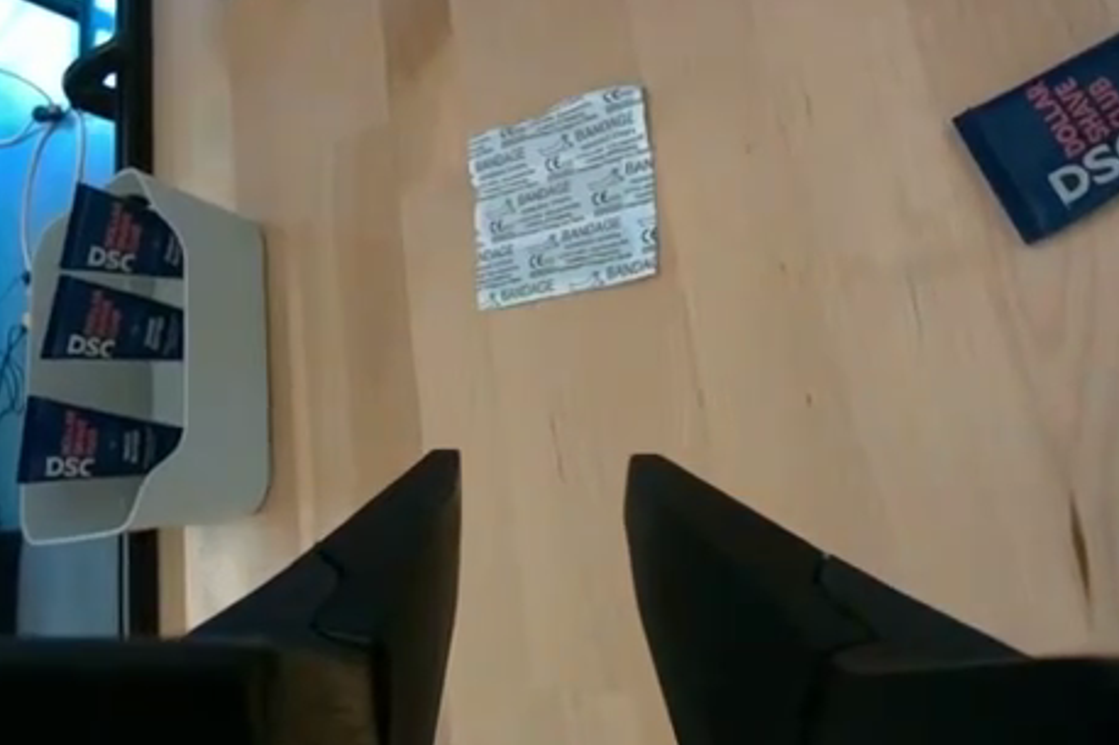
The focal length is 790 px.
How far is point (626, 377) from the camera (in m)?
0.310
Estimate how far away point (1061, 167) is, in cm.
22.1
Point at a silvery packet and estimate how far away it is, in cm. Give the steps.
Pixel: (563, 194)
Edges: (550, 111), (572, 291)
Size in the image = sqrt((572 - 550)^2 + (291 - 111)^2) = 181 px
Real size ≈ 8.2 cm
Distance from the camera = focal length * real size / size in the image = 790 * 8.2 / 181 = 35.8 cm
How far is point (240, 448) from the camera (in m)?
0.429
